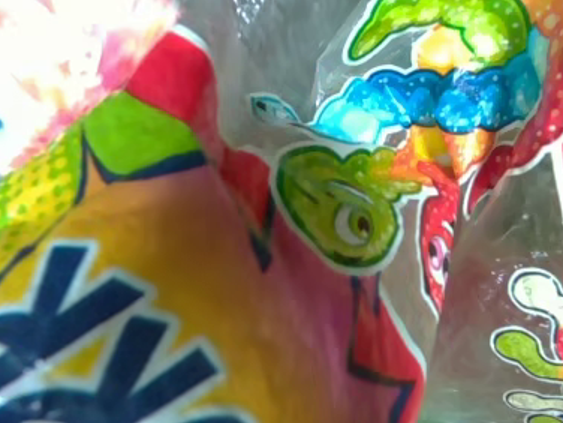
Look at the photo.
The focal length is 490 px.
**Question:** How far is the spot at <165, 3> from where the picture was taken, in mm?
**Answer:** About 143 mm from the camera.

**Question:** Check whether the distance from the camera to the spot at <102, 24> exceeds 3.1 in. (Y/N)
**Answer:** Y

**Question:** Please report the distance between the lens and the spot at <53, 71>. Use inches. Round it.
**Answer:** Looks like 6 in.

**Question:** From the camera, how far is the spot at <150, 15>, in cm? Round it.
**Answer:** Approximately 14 cm.

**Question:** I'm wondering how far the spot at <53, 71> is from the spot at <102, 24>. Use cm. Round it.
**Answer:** approx 2 cm

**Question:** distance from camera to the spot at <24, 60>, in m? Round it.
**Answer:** It's about 0.14 m away.

